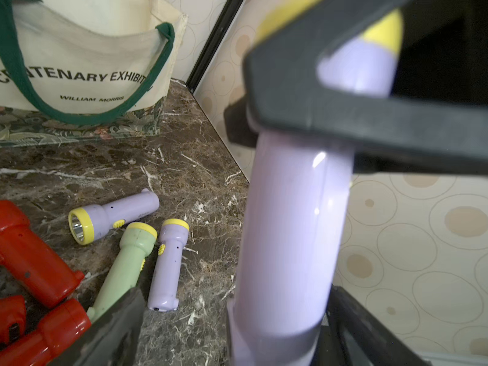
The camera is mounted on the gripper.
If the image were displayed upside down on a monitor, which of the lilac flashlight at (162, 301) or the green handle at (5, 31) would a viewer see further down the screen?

The green handle

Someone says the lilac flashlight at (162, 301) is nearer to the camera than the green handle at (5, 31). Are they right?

No

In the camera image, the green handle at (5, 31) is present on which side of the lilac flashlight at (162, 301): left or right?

Left

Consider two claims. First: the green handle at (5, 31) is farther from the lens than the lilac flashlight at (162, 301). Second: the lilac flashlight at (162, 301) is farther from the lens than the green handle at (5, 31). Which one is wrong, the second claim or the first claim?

The first claim

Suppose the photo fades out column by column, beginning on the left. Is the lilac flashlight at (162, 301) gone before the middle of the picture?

Yes

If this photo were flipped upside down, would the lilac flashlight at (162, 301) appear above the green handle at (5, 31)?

Yes

